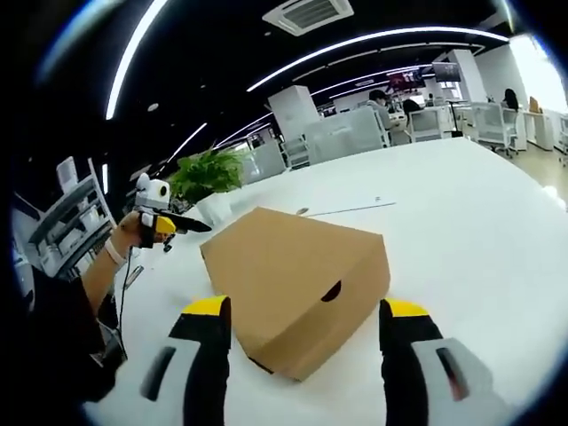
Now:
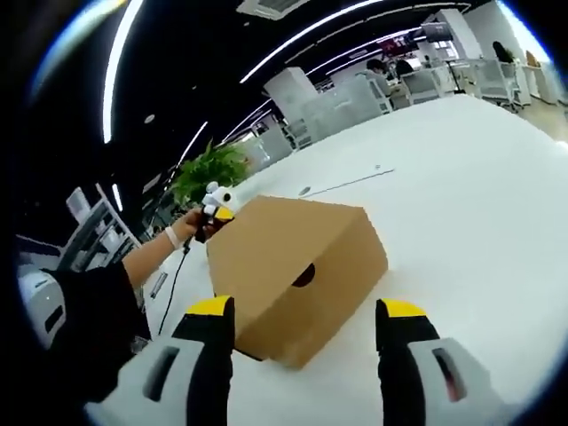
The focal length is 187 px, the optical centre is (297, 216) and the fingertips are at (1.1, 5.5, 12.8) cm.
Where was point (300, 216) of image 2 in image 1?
[313, 235]
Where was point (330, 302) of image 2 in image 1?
[344, 317]
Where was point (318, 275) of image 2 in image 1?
[341, 292]
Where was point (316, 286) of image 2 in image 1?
[338, 301]
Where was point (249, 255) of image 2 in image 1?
[261, 266]
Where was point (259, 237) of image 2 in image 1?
[270, 250]
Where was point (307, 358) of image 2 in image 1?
[311, 372]
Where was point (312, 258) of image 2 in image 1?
[338, 277]
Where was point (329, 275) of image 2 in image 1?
[347, 292]
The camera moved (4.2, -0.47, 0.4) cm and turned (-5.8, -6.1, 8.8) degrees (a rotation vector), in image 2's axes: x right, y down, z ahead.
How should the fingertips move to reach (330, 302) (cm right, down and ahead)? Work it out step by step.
Same point in image 1: (344, 317)
Lens distortion: too large to triangulate
Depth ≈ 14.6 cm
Right of the camera ≈ 2.8 cm
Down from the camera ≈ 7.3 cm
Offset = (right, down, depth) - fingertips = (2.8, 7.3, 14.6) - (1.1, 5.5, 12.8) = (1.7, 1.8, 1.8) cm
If I closed now, would that point be between the fingertips? no
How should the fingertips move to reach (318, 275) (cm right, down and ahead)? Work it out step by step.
Same point in image 1: (341, 292)
Lens distortion: small
With the camera's turn undone = (341, 292) rotated by (5.8, 6.1, -8.8) degrees = (371, 264)
Shift in x = 371 - 318 = 53 px
Pixels from centre = 371 - 297 = 74 px
Depth = (focal length × move right - pixels from centre × move ahead) / shift = (187 × 4.2 - 74 × 0.4) / 53 = (785.4 - 29.6) / 53 = 755.8 / 53 = 14.3 cm
Right of the camera = (x - centre x) × depth / focal length = (318 - 297) × 14.3 / 187 = 1.6 cm
Down from the camera = (y - centre y) × depth / focal length = (275 - 216) × 14.3 / 187 = 4.5 cm
Offset = (right, down, depth) - fingertips = (1.6, 4.5, 14.3) - (1.1, 5.5, 12.8) = (0.5, -1.0, 1.5) cm
If I closed now, would that point be between the fingertips? maybe
